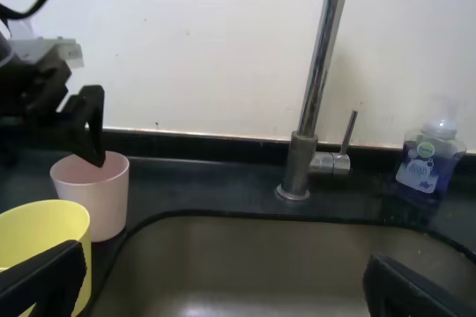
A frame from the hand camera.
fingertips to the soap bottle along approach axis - 31.4 cm
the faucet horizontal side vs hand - Right
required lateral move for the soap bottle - Right
